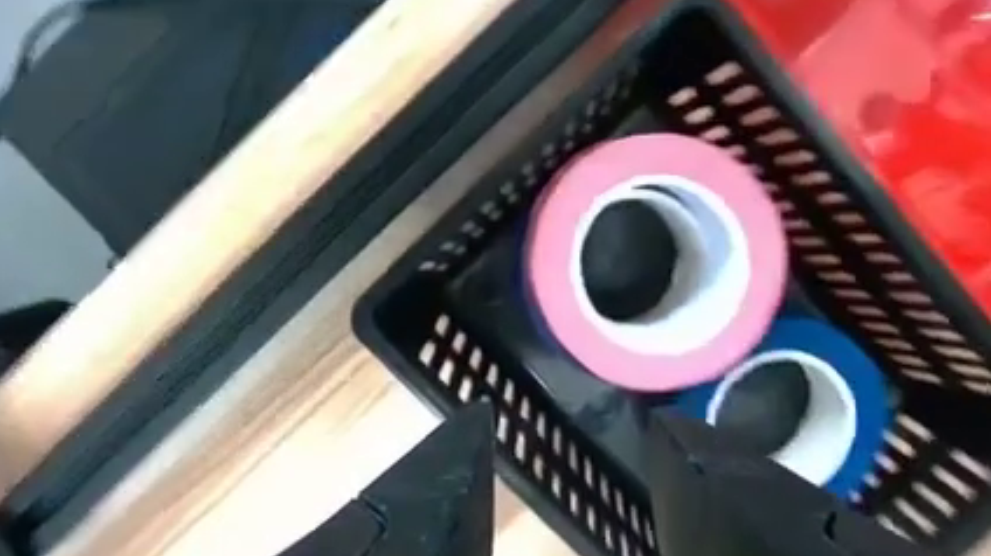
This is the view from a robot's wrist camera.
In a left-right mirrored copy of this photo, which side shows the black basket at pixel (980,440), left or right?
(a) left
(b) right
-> a
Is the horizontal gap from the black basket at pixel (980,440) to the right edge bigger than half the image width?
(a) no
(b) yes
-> a
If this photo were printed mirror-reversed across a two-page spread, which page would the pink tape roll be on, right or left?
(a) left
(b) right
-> a
